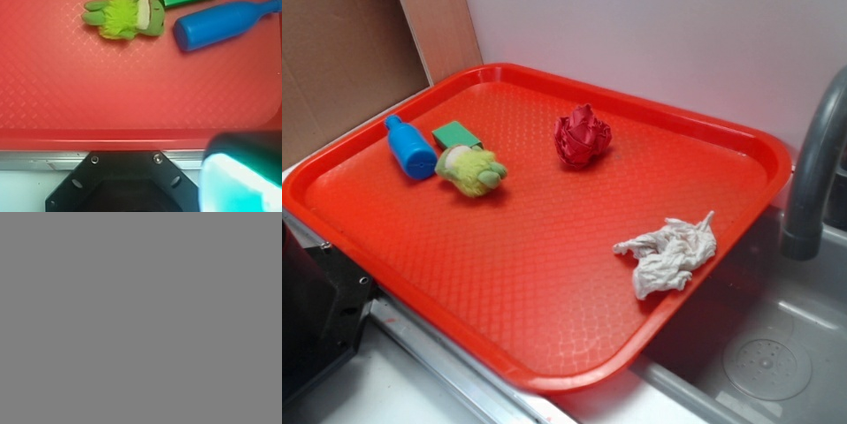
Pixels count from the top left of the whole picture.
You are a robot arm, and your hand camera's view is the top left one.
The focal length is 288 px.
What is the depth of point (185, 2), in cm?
27.5
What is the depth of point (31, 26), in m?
0.277
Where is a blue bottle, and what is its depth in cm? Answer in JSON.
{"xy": [223, 23], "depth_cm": 26.2}
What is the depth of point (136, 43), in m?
0.280
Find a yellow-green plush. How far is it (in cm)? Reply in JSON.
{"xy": [125, 16], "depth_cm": 25.4}
